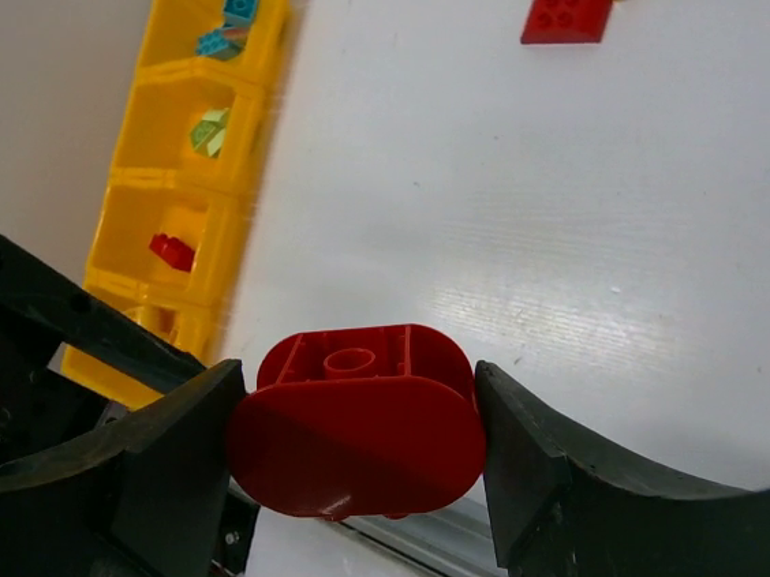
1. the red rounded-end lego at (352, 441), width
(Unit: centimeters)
I'd put it at 6 centimeters.
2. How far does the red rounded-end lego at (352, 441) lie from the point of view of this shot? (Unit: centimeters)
Looks like 12 centimeters.
